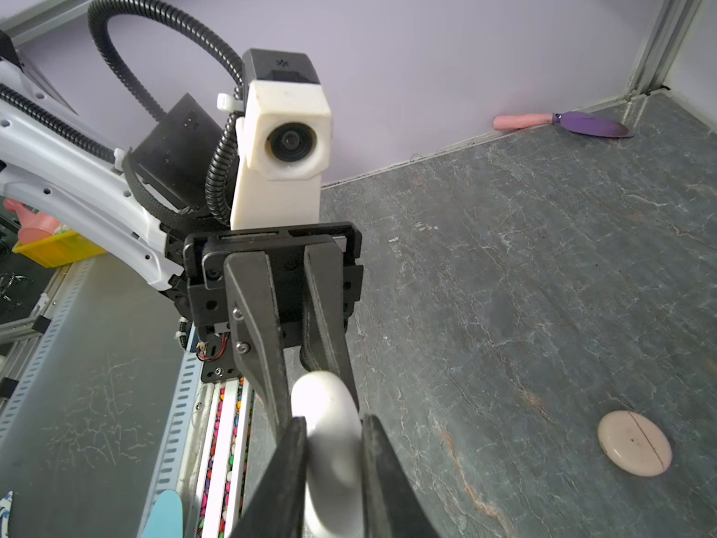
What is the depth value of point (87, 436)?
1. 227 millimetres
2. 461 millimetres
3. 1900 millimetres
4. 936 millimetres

2

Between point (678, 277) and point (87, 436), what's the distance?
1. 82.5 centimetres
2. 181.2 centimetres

1

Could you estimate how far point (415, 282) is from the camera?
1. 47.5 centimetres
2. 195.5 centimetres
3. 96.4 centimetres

1

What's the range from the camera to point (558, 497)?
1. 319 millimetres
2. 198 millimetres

1

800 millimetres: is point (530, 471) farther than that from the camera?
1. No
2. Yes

1

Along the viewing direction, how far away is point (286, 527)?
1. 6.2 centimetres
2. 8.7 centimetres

1

